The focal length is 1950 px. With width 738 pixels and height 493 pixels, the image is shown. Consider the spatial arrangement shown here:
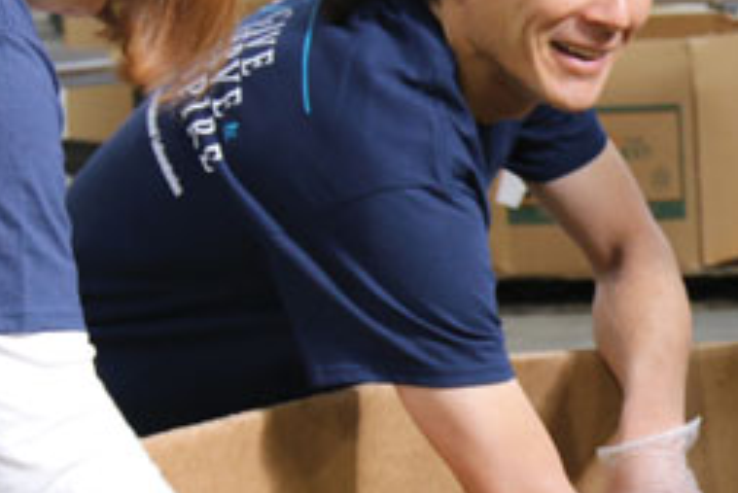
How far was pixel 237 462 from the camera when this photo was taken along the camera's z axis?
1.57 m

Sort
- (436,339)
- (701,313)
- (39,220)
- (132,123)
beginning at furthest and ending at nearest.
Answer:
(701,313), (132,123), (436,339), (39,220)

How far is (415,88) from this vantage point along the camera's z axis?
1489 mm

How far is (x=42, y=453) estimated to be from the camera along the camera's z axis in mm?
937

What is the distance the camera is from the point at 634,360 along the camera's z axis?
68.4 inches

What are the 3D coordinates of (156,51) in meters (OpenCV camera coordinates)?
(-0.12, -0.11, 1.09)

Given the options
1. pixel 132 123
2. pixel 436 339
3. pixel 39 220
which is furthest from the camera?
pixel 132 123

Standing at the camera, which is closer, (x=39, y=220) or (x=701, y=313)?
(x=39, y=220)

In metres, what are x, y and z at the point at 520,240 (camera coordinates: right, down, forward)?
(0.37, -0.01, 4.71)

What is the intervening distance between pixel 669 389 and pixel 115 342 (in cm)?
49

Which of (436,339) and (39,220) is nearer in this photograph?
(39,220)

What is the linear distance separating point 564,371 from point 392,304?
420mm

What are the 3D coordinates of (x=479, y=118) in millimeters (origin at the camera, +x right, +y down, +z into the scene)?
(91, -106, 1600)

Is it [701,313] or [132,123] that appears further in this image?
[701,313]

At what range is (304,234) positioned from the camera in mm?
1472

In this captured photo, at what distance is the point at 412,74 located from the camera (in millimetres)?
1491

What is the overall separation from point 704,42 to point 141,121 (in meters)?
2.96

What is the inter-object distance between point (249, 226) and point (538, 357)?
37 centimetres

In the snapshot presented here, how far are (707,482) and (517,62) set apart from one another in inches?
20.3

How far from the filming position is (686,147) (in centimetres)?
448

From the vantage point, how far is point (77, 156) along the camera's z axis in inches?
247

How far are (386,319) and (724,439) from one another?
514 mm

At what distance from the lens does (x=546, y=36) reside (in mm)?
1502
